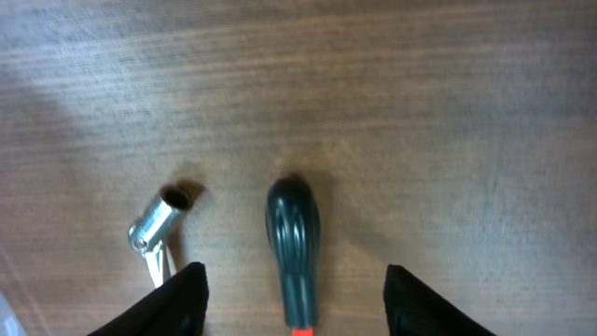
I want to know how far the spot at (361, 227) is from the camera. Roughly is fine. Answer in a sentence.
=> I'd say 143 millimetres.
How far does the camera sit from the spot at (506, 185)? Roughly is fine. Tell me briefly.
=> 130 millimetres or so.
what is distance of the spot at (243, 25) to the camera
Roughly is fine. Answer in a sentence.
=> That's 117 millimetres.
what depth is the spot at (407, 287) at
Roughly is fine. Tell me briefly.
=> Approximately 76 millimetres.
Range to the spot at (258, 112)? Roughly is fine. Tell me briefly.
=> Roughly 128 millimetres.
Depth estimate for the spot at (44, 169), please. Roughly is fine. Tell me briefly.
=> Looks like 146 millimetres.
What's the straight distance from the spot at (361, 227) over to the spot at (506, 185)? Roughly is fine. Answer in a sentence.
=> I'd say 65 millimetres.
